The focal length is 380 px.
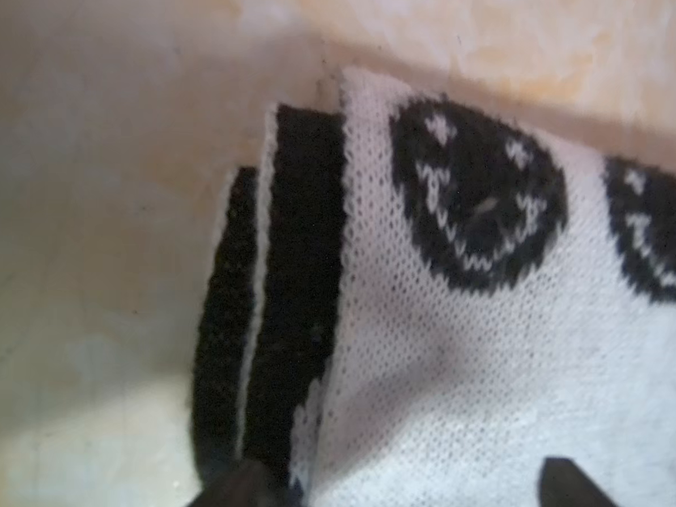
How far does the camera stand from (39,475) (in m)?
0.128

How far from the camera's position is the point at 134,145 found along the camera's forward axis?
0.130 meters

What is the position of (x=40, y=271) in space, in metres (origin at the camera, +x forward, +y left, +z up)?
(0.126, 0.085, -0.005)

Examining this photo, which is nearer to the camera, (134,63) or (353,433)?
(353,433)

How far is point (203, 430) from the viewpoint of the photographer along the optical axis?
0.400ft

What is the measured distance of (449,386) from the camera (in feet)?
0.371

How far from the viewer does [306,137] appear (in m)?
0.114

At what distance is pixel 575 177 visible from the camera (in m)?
0.121

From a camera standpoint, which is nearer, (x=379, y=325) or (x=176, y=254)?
(x=379, y=325)

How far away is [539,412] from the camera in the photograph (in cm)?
12.2

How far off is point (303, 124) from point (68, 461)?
4.72 inches

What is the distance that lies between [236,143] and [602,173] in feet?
0.424

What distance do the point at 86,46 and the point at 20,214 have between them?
0.049 metres

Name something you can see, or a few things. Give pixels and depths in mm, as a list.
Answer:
- scarf [497, 369]: 117 mm

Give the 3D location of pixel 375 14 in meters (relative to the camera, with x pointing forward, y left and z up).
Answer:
(0.144, -0.015, 0.084)

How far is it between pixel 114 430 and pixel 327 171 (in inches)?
4.03

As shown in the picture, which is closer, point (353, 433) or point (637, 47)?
point (353, 433)

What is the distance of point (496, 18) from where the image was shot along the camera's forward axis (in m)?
0.156
